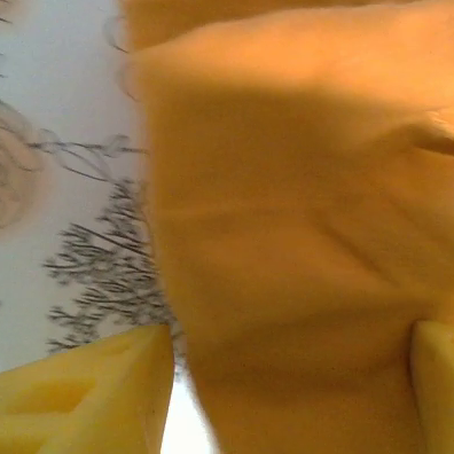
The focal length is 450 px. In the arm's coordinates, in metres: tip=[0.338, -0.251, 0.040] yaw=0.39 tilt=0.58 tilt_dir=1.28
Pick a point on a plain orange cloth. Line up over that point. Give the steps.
Plain orange cloth: pixel (369, 156)
Spot straight below the gripper: (283, 335)
Error right in the picture ≈ 0.021 m
Error up in the picture ≈ 0.039 m
Picture right, in the arm's axes = (cos(yaw), sin(yaw)) = (cos(0.39), sin(0.39)) = (0.925, 0.380)
Picture up, in the arm's axes = (-sin(yaw), cos(yaw)) = (-0.380, 0.925)
Move = error right * picture right + error up * picture up = 0.021 * (0.925, 0.380) + 0.039 * (-0.380, 0.925) = (0.005, 0.044) m
Target = tip + move = (0.338, -0.251) + (0.005, 0.044) = (0.343, -0.207) m
Distance to move = sqrt(0.005^2 + 0.044^2) = 0.044 m
Lined up before the move (within 0.02 m)? 0.044 >= 0.02, so no
